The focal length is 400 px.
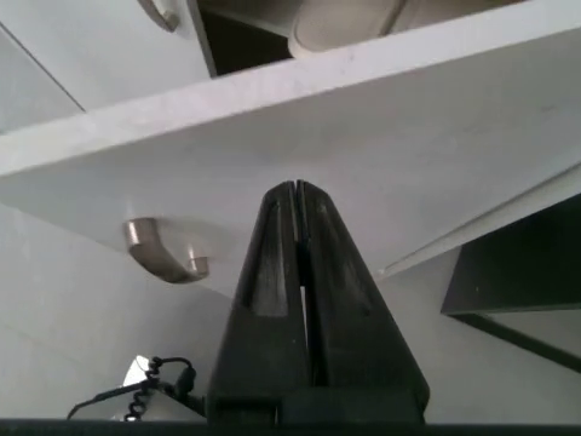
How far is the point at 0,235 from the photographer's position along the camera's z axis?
3.212 feet

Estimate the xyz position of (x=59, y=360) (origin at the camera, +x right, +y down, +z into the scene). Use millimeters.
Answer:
(-556, 342, 913)

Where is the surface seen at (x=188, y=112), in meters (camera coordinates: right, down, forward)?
(-0.036, -0.037, 0.135)

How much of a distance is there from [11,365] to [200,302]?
490 millimetres

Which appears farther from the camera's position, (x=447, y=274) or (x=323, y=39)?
(x=447, y=274)

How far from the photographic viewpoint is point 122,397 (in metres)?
0.882

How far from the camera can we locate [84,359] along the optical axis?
0.912 metres

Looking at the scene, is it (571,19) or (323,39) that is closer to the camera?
(571,19)

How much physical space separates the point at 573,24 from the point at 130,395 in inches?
39.22

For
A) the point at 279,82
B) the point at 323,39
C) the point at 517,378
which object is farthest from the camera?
the point at 517,378

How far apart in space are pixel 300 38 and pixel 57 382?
96.1 cm

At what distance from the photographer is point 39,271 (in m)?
0.957

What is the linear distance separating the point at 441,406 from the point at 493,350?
0.159 m

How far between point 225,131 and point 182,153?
22mm

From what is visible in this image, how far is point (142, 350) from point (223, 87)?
36.12 inches

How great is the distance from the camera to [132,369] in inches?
35.27

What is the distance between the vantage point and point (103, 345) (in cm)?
91.8

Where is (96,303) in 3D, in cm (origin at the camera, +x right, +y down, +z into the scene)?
(-47.6, 20.9, 93.5)

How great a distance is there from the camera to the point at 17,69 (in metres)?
1.078

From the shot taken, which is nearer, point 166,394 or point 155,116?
point 155,116

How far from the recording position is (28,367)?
0.912 metres

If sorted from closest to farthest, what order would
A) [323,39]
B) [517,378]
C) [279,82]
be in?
1. [279,82]
2. [323,39]
3. [517,378]

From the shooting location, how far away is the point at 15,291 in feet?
3.123
